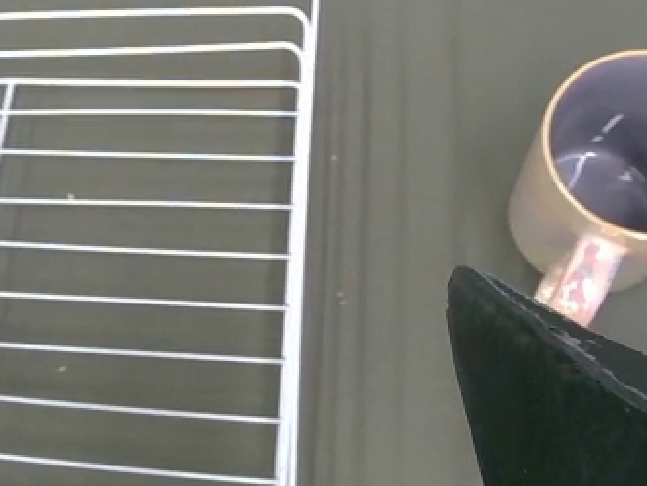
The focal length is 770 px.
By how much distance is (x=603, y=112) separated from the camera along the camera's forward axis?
38.0 centimetres

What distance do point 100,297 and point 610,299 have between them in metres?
0.284

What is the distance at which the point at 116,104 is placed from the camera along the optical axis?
48.2cm

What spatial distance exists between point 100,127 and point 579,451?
42.9cm

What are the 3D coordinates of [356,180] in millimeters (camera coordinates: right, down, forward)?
(19, -38, 458)

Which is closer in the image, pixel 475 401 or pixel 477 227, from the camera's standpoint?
pixel 475 401

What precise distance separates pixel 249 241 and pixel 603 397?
0.365m

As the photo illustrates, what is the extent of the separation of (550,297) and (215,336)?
7.06 inches

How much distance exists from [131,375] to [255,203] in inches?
4.82

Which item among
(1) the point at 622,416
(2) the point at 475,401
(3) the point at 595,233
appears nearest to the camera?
(1) the point at 622,416

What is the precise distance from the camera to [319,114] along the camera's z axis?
47.2cm

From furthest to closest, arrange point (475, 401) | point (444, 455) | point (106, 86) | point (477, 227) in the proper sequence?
point (106, 86)
point (477, 227)
point (444, 455)
point (475, 401)

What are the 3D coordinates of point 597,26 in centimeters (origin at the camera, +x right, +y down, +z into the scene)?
(16.4, -13.1, 47.1)

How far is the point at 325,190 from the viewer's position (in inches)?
18.00

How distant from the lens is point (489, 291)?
133 millimetres

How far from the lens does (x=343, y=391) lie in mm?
426

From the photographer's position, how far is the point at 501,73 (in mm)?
468

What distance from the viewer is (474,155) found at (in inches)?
17.97

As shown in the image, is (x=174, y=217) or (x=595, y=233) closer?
(x=595, y=233)

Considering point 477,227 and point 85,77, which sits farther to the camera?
point 85,77

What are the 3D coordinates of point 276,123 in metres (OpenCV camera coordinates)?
(-0.029, -0.074, 0.470)

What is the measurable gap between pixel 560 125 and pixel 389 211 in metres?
0.112

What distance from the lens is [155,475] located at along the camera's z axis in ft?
1.382
